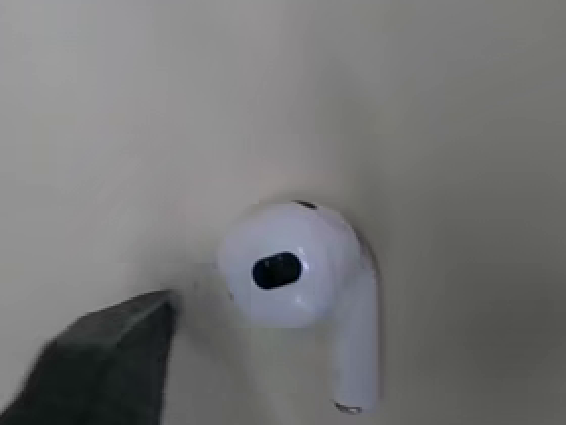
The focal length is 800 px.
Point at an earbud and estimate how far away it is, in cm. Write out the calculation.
Location: (296, 266)
Edges: (244, 216), (378, 351)
Size in the image = sqrt((378 - 244)^2 + (351 - 216)^2) = 190 px
True size ≈ 2.5 cm
Depth = focal length * true size / size in the image = 800 * 2.5 / 190 = 10.5 cm
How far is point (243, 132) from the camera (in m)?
0.10
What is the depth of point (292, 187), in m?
0.10
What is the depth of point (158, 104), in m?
0.10
